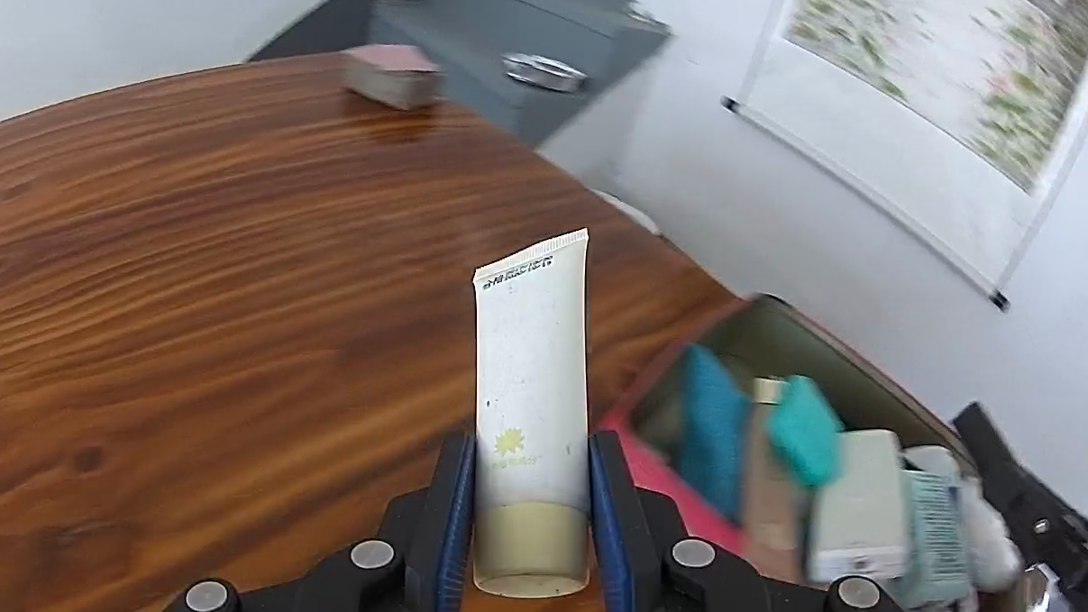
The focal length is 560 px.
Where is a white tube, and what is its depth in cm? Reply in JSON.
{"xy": [533, 399], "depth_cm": 11.6}
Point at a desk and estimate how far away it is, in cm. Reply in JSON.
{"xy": [130, 336], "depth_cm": 25.9}
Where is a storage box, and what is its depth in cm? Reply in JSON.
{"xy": [770, 318], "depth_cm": 31.8}
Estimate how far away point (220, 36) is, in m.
1.436
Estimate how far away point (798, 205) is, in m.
1.161
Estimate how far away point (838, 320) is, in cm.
114.8
